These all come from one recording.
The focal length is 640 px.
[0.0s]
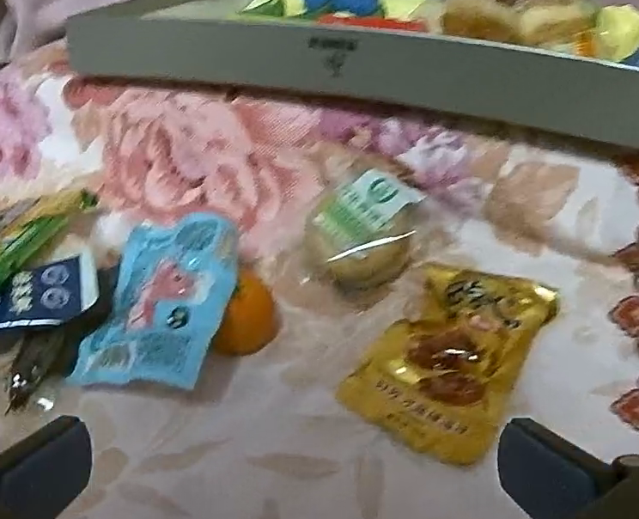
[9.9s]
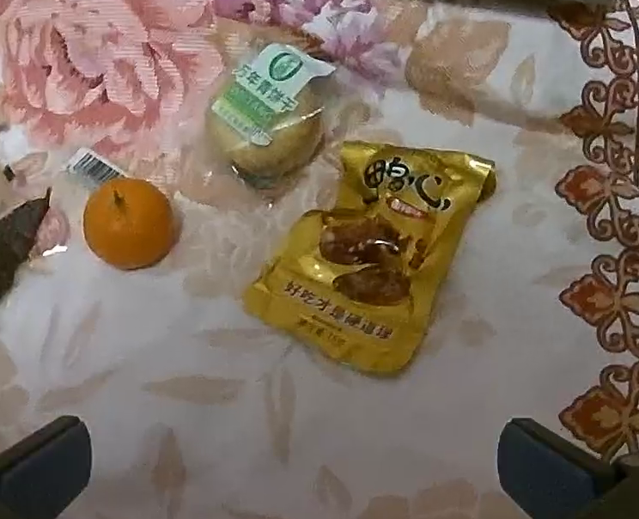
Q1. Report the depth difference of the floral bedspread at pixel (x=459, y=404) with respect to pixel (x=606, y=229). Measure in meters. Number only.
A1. -0.032

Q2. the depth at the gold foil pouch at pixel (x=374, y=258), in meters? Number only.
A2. 0.225

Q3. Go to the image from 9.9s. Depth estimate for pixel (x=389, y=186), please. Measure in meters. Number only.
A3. 0.238

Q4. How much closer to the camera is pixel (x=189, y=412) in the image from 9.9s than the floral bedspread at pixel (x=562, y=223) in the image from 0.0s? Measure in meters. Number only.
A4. 0.090

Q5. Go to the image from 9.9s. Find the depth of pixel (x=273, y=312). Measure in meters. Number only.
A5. 0.217

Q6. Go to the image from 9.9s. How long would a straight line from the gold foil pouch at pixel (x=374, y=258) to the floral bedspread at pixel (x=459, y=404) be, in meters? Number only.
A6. 0.062

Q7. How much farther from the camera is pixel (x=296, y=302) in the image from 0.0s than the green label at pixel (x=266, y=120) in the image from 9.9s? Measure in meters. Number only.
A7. 0.042

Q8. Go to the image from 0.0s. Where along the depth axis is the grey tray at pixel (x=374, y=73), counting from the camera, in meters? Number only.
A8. 0.287

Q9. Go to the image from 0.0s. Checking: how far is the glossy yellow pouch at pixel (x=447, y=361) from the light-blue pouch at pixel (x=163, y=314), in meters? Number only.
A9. 0.114

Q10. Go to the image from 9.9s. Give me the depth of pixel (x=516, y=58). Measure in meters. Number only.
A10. 0.243

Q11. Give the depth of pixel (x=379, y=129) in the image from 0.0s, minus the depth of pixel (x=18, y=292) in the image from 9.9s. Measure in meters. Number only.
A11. 0.077

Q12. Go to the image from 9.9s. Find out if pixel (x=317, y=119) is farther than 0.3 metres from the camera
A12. no

